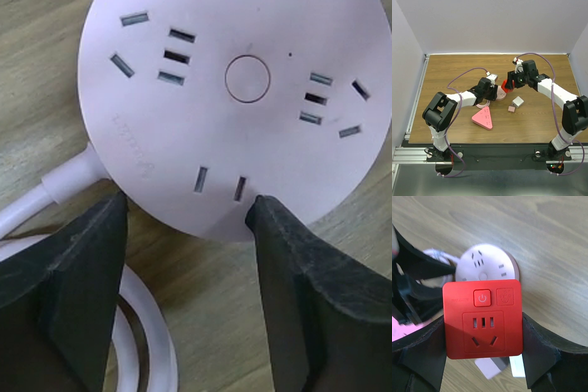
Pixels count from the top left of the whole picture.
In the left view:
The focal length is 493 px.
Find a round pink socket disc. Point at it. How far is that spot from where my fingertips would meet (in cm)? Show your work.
Where the fingertips would meet: pixel (189, 203), depth ≈ 14.9 cm
Round pink socket disc: pixel (236, 76), depth ≈ 14.6 cm
Ahead = object depth - fingertip depth = 14.6 - 14.9 = -0.3 cm
Right of the fingertips ≈ 1.4 cm
Down from the fingertips ≈ -3.8 cm
Straight-line distance = sqrt(ahead^2 + right^2 + down^2) = sqrt((-0.3)^2 + 1.4^2 + (-3.8)^2) = 4.1 cm
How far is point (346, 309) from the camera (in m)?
0.062
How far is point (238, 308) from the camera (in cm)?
18.1
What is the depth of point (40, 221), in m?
0.166
